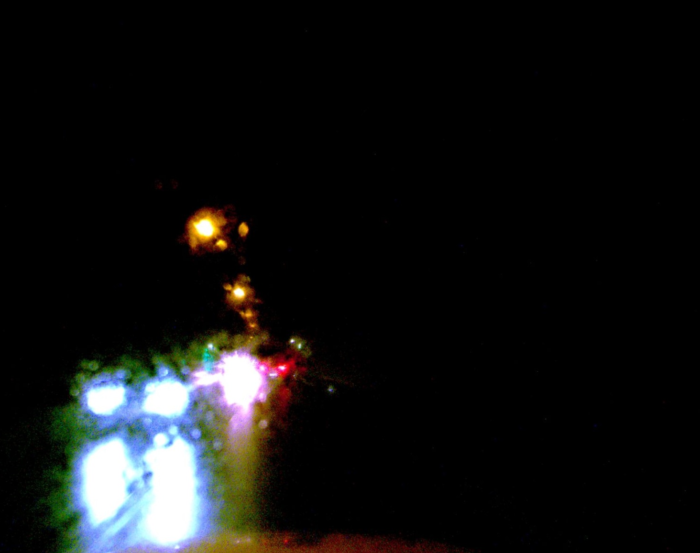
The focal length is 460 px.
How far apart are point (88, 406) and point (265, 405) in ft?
48.2

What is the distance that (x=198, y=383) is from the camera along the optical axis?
1227cm

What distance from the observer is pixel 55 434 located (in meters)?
8.87

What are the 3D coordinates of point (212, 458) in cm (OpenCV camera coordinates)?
(-226, 291, 703)

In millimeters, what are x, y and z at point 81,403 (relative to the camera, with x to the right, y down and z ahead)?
(-8695, 3929, 13509)

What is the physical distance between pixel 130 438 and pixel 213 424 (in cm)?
285

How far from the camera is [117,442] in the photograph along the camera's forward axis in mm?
10773

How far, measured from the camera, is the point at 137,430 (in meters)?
11.3

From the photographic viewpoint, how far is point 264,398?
90.5ft

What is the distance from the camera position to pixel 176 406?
11873 mm

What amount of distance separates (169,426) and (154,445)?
650 mm

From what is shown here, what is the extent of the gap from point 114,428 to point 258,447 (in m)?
5.78

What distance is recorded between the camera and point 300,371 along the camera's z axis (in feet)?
93.1

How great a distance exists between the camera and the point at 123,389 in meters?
11.4

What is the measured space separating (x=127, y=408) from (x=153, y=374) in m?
1.12

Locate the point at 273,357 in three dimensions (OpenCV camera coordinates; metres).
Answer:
(-4.80, 4.91, 28.27)

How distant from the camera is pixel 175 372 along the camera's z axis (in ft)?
39.2
